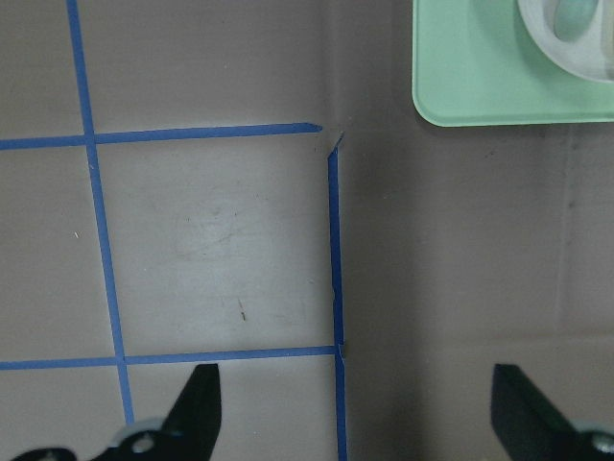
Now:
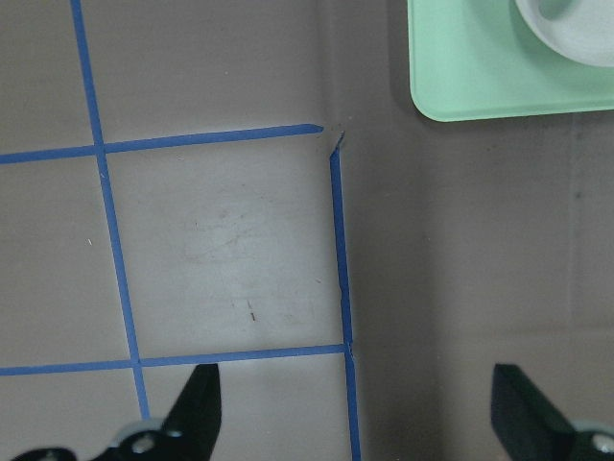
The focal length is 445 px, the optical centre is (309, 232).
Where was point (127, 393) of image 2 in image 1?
[110, 391]
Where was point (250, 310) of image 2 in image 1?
[241, 310]
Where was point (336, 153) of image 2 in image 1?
[334, 153]
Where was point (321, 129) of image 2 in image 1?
[320, 128]
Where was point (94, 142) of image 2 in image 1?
[84, 132]
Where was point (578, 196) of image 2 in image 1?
[570, 206]
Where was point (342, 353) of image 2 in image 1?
[332, 355]
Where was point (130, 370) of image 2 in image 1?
[115, 367]
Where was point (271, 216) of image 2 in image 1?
[265, 215]
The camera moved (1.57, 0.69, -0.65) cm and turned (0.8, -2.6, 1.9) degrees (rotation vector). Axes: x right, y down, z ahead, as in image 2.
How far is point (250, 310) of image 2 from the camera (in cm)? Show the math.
Match in image 1: (241, 310)
Lens distortion: small
With the camera's turn undone = (241, 310) rotated by (-0.8, 2.6, -1.9) degrees = (264, 318)
Shift in x = 264 − 250 = 14 px
Pixels from centre = 264 − 309 = -45 px
Depth = (focal length × move right − pixels from centre × move ahead) ÷ shift = (445 × 1.57 − (-45) × (-0.65)) ÷ 14 = (698.65 − 29.25) ÷ 14 = 669.4 ÷ 14 = 47.8 cm
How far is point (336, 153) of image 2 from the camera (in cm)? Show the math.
Match in image 1: (334, 153)
Lens distortion: small
With the camera's turn undone = (334, 153) rotated by (-0.8, 2.6, -1.9) degrees = (352, 158)
Shift in x = 352 − 336 = 16 px
Pixels from centre = 352 − 309 = 43 px
Depth = (focal length × move right − pixels from centre × move ahead) ÷ shift = (445 × 1.57 − 43 × (-0.65)) ÷ 16 = (698.65 − (-27.95)) ÷ 16 = 726.6 ÷ 16 = 45.4 cm
